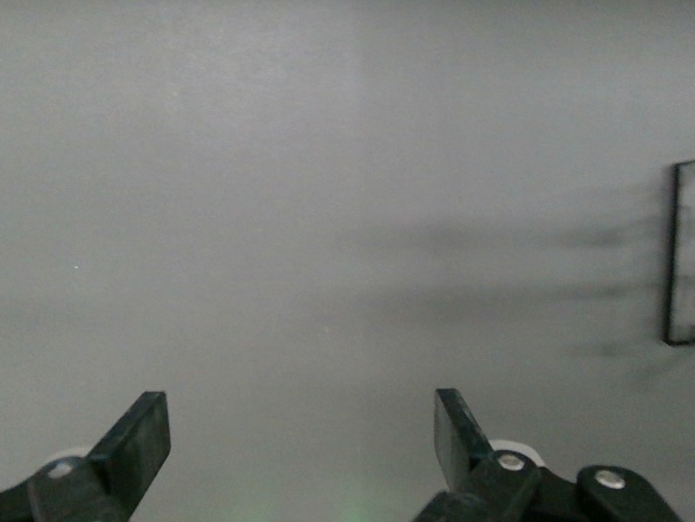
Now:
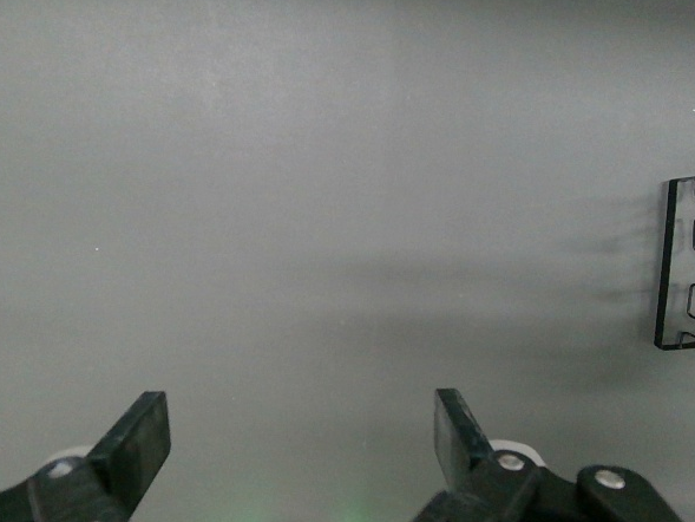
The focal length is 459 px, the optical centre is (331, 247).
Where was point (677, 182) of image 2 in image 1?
[681, 166]
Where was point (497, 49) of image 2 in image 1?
[472, 33]
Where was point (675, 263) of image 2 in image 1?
[683, 254]
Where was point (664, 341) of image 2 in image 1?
[673, 337]
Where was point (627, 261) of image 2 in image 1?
[628, 253]
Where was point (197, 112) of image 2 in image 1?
[161, 124]
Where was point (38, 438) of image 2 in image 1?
[39, 452]
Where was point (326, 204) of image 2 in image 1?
[300, 211]
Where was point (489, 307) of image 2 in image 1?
[479, 308]
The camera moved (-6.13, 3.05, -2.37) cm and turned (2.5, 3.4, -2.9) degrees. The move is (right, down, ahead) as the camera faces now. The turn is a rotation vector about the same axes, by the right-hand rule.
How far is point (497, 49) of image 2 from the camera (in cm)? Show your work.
Same point in image 1: (472, 33)
Lens distortion: small
Without the rotation = (472, 33) rotated by (-2.5, -3.4, 2.9) degrees = (450, 67)
Shift in x = 450 − 497 = -47 px
Pixels from centre = 450 − 331 = 119 px
Depth = (focal length × move right − pixels from centre × move ahead) ÷ shift = (459 × (-6.13) − 119 × (-2.37)) ÷ (-47) = (-2813.67 − (-282.03)) ÷ (-47) = -2531.64 ÷ (-47) = 53.9 cm
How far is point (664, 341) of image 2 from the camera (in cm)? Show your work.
Same point in image 1: (673, 337)
Lens distortion: small
Without the rotation = (673, 337) rotated by (-2.5, -3.4, 2.9) degrees = (630, 370)
Shift in x = 630 − 664 = -34 px
Pixels from centre = 630 − 331 = 299 px
Depth = (focal length × move right − pixels from centre × move ahead) ÷ shift = (459 × (-6.13) − 299 × (-2.37)) ÷ (-34) = (-2813.67 − (-708.63)) ÷ (-34) = -2105.04 ÷ (-34) = 61.9 cm
